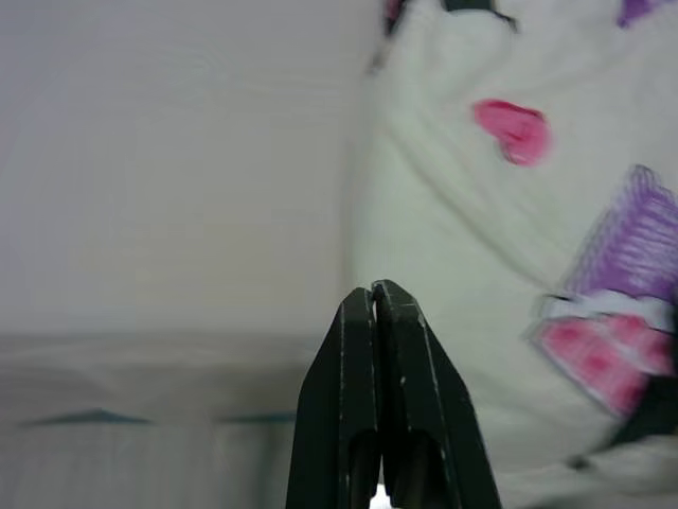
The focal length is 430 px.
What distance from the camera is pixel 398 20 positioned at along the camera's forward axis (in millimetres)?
414

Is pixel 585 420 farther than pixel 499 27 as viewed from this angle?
No

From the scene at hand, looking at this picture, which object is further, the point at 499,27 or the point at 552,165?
the point at 499,27

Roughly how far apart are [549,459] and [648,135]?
0.942 feet

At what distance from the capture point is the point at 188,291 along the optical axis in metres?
0.324

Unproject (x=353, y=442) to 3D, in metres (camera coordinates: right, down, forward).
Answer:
(0.001, 0.027, 0.064)

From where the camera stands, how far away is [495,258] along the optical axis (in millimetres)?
310

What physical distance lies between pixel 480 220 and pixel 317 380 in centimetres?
27.0

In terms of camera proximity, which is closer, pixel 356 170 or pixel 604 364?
pixel 604 364

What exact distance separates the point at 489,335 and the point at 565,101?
23.8cm

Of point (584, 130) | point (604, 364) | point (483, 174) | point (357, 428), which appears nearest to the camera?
point (357, 428)

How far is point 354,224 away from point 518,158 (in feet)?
0.475

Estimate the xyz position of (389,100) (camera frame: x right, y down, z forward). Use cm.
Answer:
(3.7, -13.1, 36.5)

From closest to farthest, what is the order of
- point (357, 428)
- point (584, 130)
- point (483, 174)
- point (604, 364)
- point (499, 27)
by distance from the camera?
point (357, 428), point (604, 364), point (483, 174), point (584, 130), point (499, 27)

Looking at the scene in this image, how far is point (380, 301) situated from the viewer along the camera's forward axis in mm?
95

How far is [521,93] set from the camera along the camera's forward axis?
0.387m

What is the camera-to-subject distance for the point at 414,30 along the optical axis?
1.321ft

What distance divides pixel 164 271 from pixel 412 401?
1.000 ft

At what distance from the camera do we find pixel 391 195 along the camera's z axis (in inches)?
12.86

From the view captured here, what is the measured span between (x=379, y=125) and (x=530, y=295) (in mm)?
175

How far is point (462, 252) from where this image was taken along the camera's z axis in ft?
1.019

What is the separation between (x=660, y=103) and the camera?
1.335 feet

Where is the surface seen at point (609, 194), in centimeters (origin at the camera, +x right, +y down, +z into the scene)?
(20.7, -4.8, 34.2)
